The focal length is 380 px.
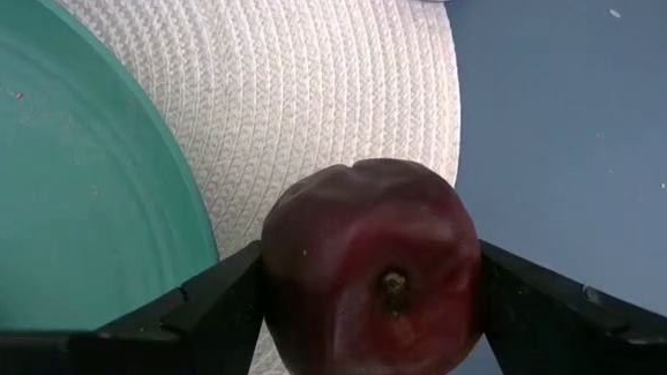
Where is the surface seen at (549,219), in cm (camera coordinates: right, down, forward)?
(9.9, 1.5, 17.0)

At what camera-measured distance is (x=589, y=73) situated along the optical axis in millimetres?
180

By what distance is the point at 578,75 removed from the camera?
17.9 cm

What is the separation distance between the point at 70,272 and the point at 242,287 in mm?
83

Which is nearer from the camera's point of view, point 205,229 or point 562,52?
point 205,229

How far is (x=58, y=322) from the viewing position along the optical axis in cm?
12.3

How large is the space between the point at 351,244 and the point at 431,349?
0.103ft

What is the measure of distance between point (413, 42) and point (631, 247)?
0.14 metres

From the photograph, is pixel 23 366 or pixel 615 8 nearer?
pixel 23 366

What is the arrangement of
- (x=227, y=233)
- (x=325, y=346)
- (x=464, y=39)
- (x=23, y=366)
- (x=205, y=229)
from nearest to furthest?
1. (x=23, y=366)
2. (x=325, y=346)
3. (x=205, y=229)
4. (x=227, y=233)
5. (x=464, y=39)

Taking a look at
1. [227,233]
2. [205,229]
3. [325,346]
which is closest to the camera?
[325,346]

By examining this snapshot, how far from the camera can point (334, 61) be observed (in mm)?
157

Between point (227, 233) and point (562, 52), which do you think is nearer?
point (227, 233)

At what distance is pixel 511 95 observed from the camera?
172 mm

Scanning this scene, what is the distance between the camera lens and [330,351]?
0.263ft

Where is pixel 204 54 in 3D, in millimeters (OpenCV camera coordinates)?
(-51, -53, 148)

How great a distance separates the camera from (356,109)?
15.7cm

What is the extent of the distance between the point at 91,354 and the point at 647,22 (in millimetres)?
257

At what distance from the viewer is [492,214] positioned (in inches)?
6.52

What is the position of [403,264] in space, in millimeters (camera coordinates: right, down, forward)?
(15, 17, 83)

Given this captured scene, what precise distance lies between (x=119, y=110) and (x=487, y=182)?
147 mm

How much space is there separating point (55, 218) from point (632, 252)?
0.800 ft

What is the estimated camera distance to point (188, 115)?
5.70 inches
